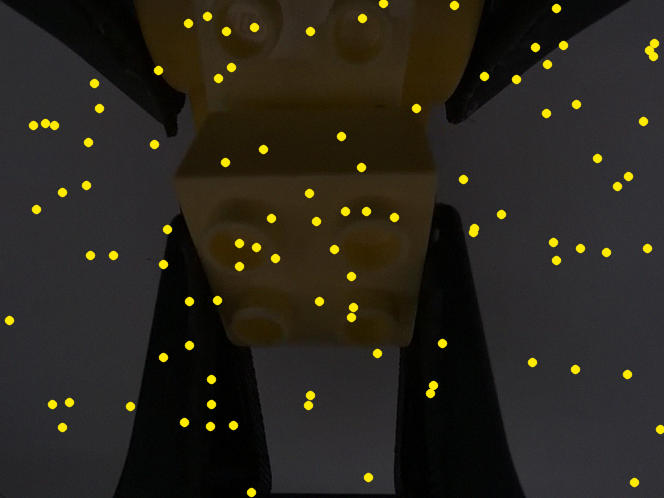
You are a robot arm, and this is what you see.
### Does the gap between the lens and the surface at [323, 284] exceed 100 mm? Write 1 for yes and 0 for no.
0

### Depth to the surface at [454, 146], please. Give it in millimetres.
roughly 112 mm

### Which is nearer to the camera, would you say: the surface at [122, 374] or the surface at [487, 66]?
the surface at [487, 66]

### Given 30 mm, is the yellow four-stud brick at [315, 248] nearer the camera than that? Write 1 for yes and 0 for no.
0

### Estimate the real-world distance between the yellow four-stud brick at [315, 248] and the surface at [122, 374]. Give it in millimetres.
roughly 179 mm

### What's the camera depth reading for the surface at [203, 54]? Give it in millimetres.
roughly 62 mm

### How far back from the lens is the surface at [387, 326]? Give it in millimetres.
roughly 64 mm

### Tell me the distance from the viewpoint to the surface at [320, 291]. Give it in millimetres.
roughly 63 mm

